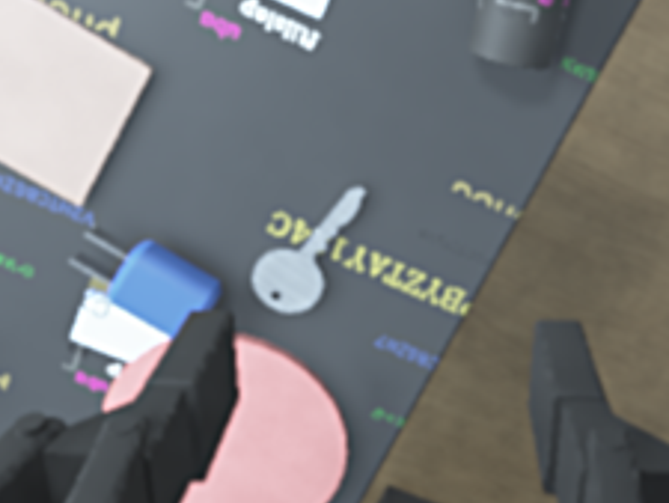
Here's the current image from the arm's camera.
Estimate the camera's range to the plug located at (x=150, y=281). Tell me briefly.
Estimated at 26.6 cm.
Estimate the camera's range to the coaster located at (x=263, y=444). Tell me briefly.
Estimated at 30.5 cm.
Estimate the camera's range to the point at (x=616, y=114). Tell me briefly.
Estimated at 102.6 cm.
